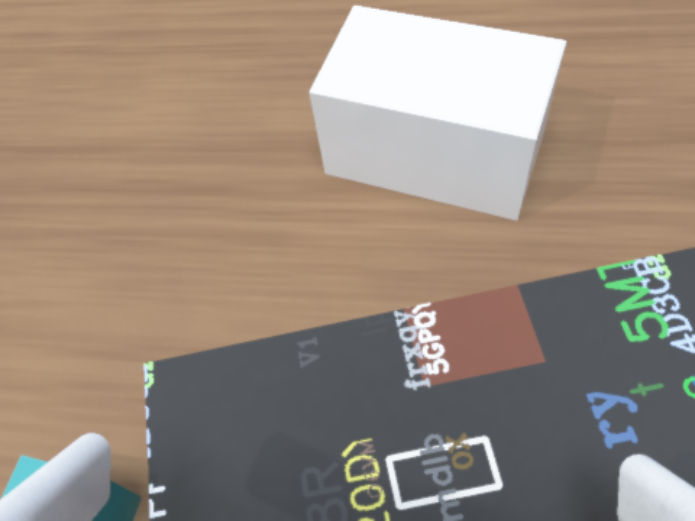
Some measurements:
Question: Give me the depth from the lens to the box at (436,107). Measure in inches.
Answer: 7.7 in.

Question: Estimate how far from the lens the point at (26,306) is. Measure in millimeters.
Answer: 224 mm.

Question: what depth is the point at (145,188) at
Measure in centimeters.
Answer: 24.4 cm.

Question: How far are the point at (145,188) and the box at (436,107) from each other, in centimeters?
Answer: 11.2 cm.

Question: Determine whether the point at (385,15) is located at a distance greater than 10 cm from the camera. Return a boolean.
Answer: True

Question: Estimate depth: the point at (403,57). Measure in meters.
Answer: 0.206 m.

